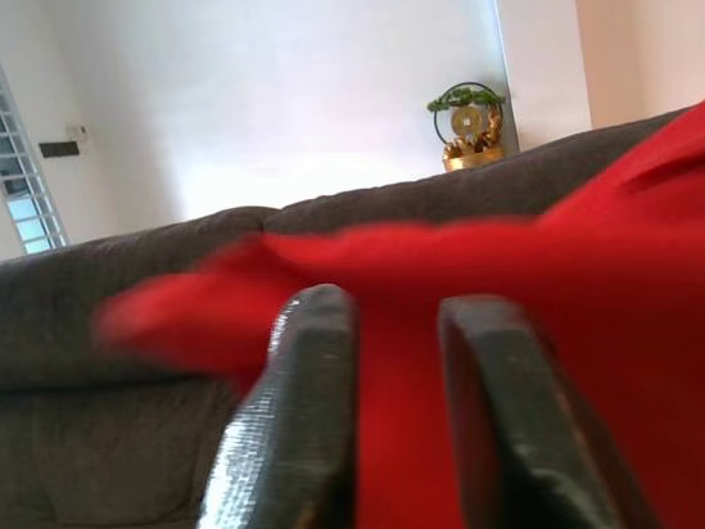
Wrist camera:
distance from camera to the surface at (x=581, y=397) = 2.5 in
camera range to the surface at (x=34, y=507) = 31.3 in
the surface at (x=276, y=334) depth (from camera) = 3.1 in
the surface at (x=321, y=286) z distance from camera = 3.3 in
the surface at (x=495, y=326) depth (from camera) = 2.9 in
the surface at (x=206, y=230) depth estimate = 28.1 in
the surface at (x=62, y=525) z distance from camera = 30.7 in
